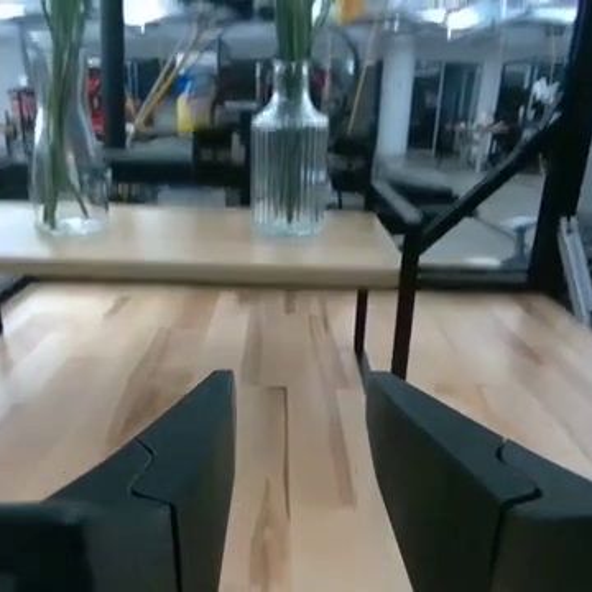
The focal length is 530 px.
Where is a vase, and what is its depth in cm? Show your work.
Pixel: (291, 189)
Endpoints: (252, 148), (326, 148)
Span in pixels = 326 - 252 = 74 px
Physical span ≈ 6.5 cm
Depth = focal length · physical span / span in pixels = 530 · 6.5 / 74 = 46.6 cm
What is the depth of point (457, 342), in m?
0.526
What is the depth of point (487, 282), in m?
0.687
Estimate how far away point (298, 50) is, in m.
0.511
